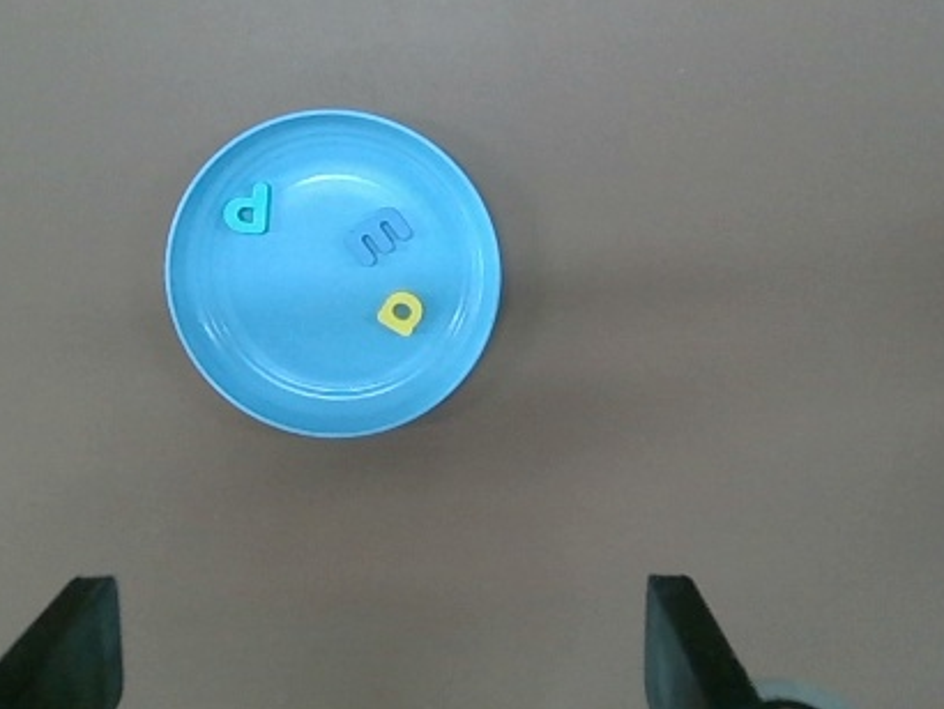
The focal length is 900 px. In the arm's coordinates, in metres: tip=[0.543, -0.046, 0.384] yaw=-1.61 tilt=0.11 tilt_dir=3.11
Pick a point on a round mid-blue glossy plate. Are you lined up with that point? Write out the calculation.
Round mid-blue glossy plate: pixel (330, 261)
Spot straight below the gripper: (424, 234)
Offset right in the image ≈ -0.057 m
Offset up in the image ≈ -0.015 m
Image right, in the arm's axes = (cos(yaw), sin(yaw)) = (cos(-1.61), sin(-1.61)) = (-0.039, -0.999)
Image up, in the arm's axes = (-sin(yaw), cos(yaw)) = (0.999, -0.039)
Move = offset right × image right + offset up × image up = -0.057 × (-0.039, -0.999) + (-0.015) × (0.999, -0.039) = (-0.013, 0.058) m
Target = tip + move = (0.543, -0.046) + (-0.013, 0.058) = (0.530, 0.012) m
Distance to move = √((-0.013)² + 0.058²) = 0.059 m
Lined up (within 0.02 m)? 0.059 ≥ 0.02, so no
